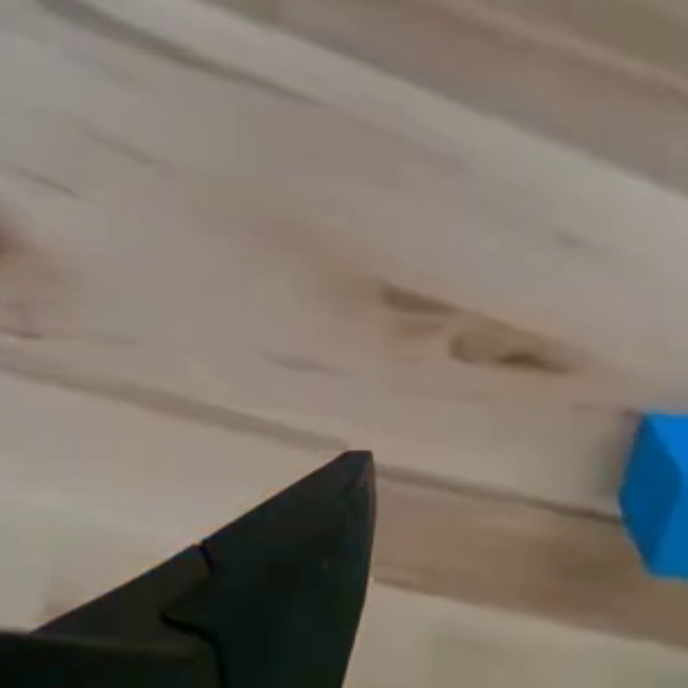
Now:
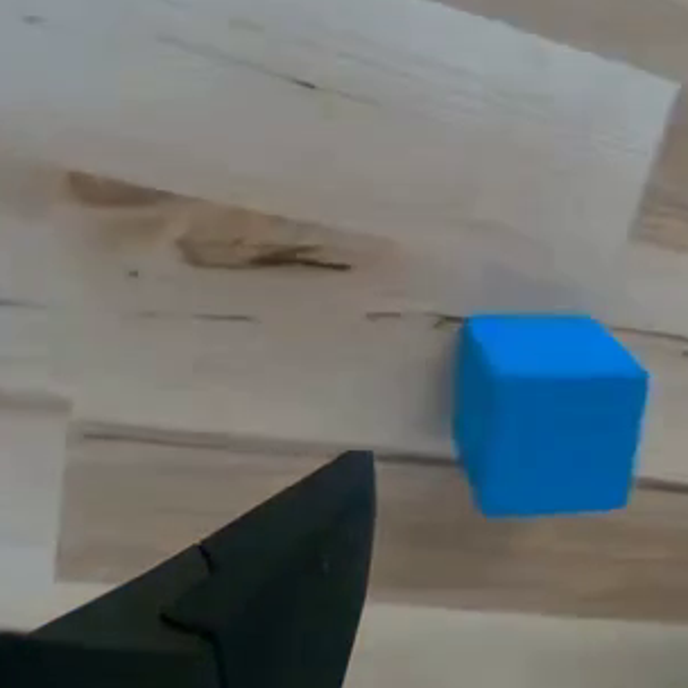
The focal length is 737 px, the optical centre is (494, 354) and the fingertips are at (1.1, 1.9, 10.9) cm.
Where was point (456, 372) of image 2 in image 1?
[630, 453]
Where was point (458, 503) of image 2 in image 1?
[622, 554]
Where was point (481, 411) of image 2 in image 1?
[645, 484]
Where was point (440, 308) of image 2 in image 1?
[627, 406]
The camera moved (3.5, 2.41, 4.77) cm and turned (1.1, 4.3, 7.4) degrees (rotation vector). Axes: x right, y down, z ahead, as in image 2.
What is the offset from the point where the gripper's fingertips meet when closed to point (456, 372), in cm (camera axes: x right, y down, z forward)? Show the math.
Match in image 1: (630, 453)
Lens distortion: small
With the camera's turn undone = (630, 453) rotated by (-1.1, -4.3, -7.4) degrees = (586, 452)
Shift in x = 586 − 456 = 130 px
Pixels from centre = 586 − 494 = 92 px
Depth = (focal length × move right − pixels from centre × move ahead) / shift = (737 × 3.5 − 92 × 4.77) / 130 = (2579.5 − 438.84) / 130 = 2140.66 / 130 = 16.5 cm
Right of the camera = (x − centre x) × depth / focal length = (456 − 494) × 16.5 / 737 = -0.9 cm
Down from the camera = (y − centre y) × depth / focal length = (372 − 354) × 16.5 / 737 = 0.4 cm
From the fingertips = (right, down, depth) − fingertips = (-0.9, 0.4, 16.5) − (1.1, 1.9, 10.9) = (-2.0, -1.5, 5.6) cm
Between the fingers? no
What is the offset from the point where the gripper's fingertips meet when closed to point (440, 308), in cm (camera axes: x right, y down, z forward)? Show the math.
Match in image 1: (627, 406)
Lens distortion: small
With the camera's turn undone = (627, 406) rotated by (-1.1, -4.3, -7.4) degrees = (577, 406)
Shift in x = 577 − 440 = 137 px
Pixels from centre = 577 − 494 = 83 px
Depth = (focal length × move right − pixels from centre × move ahead) / shift = (737 × 3.5 − 83 × 4.77) / 137 = (2579.5 − 395.91) / 137 = 2183.59 / 137 = 15.9 cm
Right of the camera = (x − centre x) × depth / focal length = (440 − 494) × 15.9 / 737 = -1.2 cm
Down from the camera = (y − centre y) × depth / focal length = (308 − 354) × 15.9 / 737 = -1.0 cm
From the fingertips = (right, down, depth) − fingertips = (-1.2, -1.0, 15.9) − (1.1, 1.9, 10.9) = (-2.3, -2.9, 5.0) cm
Between the fingers? no
